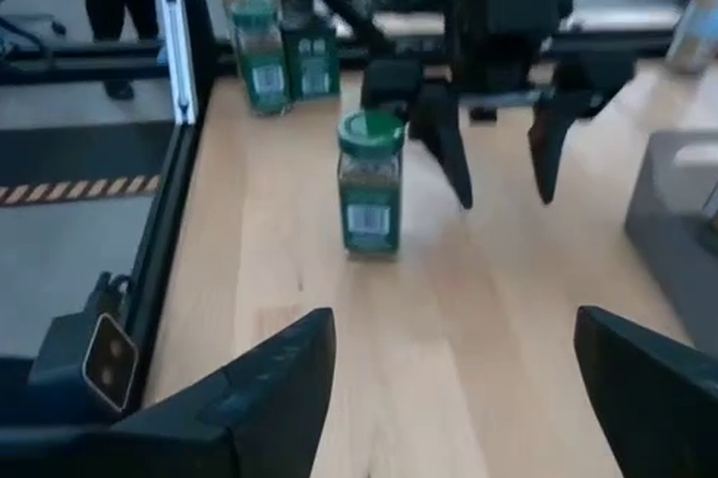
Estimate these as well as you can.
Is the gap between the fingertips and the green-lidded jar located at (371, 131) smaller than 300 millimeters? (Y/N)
Y
